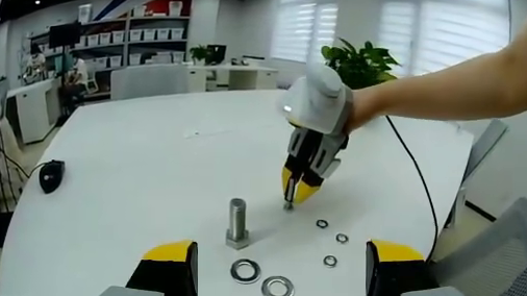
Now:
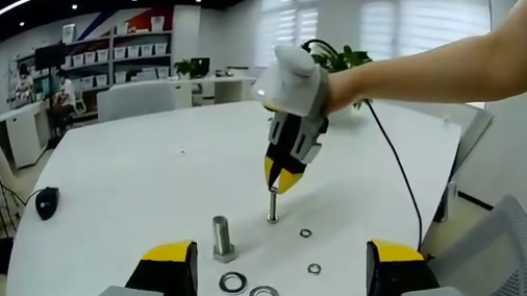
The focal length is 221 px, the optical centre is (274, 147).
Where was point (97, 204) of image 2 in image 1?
[104, 180]
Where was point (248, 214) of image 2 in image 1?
[264, 198]
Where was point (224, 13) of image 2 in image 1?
[243, 2]
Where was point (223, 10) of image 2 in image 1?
[242, 0]
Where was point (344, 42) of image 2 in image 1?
[364, 38]
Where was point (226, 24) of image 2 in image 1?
[244, 13]
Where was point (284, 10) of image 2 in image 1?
[304, 4]
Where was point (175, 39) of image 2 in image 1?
[192, 24]
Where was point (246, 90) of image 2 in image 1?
[261, 79]
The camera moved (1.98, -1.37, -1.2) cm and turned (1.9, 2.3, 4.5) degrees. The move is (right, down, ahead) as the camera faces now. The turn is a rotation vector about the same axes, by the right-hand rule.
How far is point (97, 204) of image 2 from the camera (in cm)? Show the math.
Same point in image 1: (104, 180)
Lens distortion: too large to triangulate
Depth by eye ≈ 32.6 cm
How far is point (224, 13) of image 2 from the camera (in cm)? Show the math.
Same point in image 1: (243, 2)
Lens distortion: too large to triangulate
Depth by eye ≈ 485.1 cm
